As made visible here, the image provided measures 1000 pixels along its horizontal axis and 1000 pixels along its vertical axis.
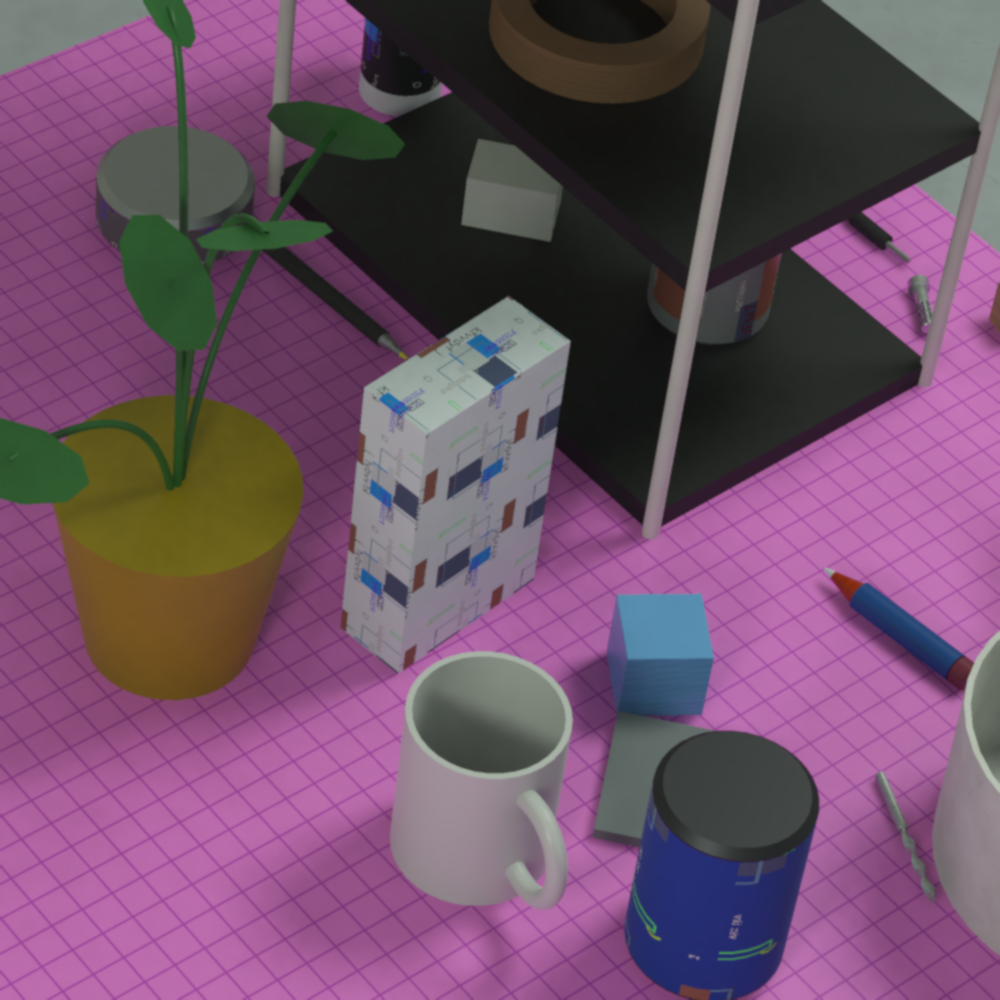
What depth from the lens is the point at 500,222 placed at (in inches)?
78.02

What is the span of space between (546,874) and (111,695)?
0.251 m

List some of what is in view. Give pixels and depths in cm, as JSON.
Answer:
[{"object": "can", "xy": [720, 864], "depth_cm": 158.1}, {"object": "cube", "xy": [659, 654], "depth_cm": 174.4}]

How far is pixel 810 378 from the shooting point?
1.930 metres

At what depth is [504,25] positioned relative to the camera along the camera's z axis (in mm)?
1819

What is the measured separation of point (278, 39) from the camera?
6.343 ft

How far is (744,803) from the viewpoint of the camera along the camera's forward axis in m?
1.596

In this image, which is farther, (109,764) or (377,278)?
(377,278)

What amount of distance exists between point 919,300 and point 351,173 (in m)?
0.318

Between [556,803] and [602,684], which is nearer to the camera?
[556,803]

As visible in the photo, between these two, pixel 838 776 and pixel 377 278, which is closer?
pixel 838 776

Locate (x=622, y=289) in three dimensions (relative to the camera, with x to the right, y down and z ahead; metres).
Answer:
(0.066, -0.113, 1.964)

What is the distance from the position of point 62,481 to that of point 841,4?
1760 mm

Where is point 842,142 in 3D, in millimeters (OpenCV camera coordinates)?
(170, -177, 1813)

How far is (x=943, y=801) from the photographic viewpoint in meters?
1.710

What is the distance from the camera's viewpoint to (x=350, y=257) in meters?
1.978

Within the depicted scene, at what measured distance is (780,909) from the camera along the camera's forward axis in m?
1.618

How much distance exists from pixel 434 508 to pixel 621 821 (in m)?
0.171
